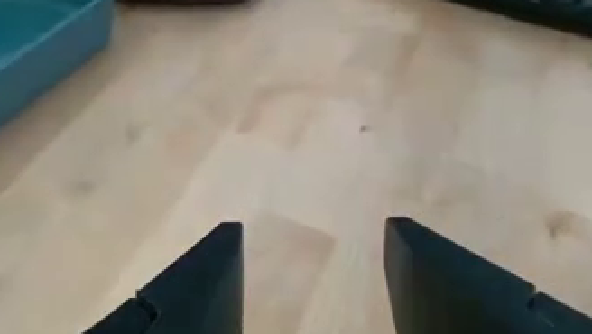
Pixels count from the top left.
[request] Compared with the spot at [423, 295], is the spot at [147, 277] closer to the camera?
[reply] no
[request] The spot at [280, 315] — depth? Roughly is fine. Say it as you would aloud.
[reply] three hundred one millimetres
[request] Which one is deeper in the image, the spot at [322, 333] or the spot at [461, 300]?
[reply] the spot at [322, 333]
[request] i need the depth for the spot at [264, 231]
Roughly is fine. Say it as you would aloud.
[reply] three hundred thirty-five millimetres
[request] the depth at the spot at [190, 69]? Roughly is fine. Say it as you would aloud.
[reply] four hundred twenty-seven millimetres
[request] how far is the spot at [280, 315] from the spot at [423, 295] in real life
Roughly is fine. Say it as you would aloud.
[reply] two hundred twenty-one millimetres
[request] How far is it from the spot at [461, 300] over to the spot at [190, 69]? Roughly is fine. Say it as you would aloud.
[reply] three hundred seventy-five millimetres
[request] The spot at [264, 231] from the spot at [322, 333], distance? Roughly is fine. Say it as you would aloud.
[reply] sixty-seven millimetres
